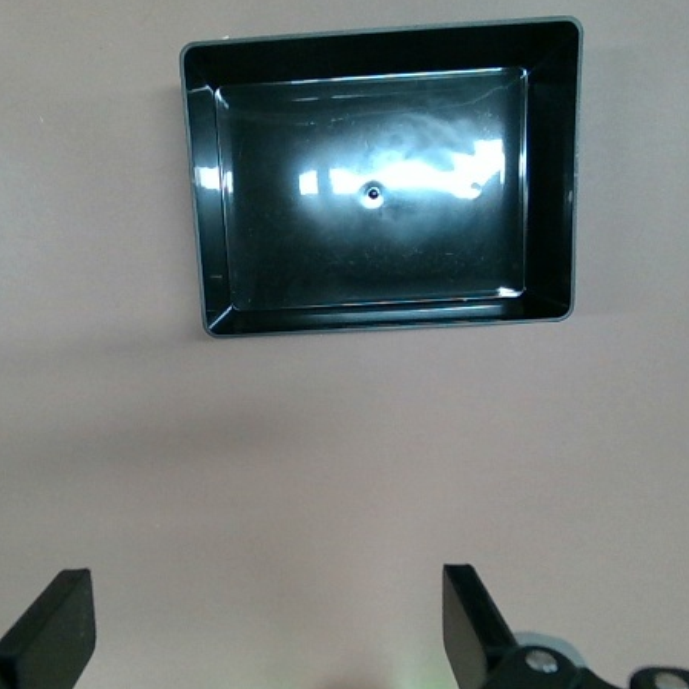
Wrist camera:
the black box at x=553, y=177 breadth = 34.1 cm
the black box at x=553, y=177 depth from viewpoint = 53.8 cm
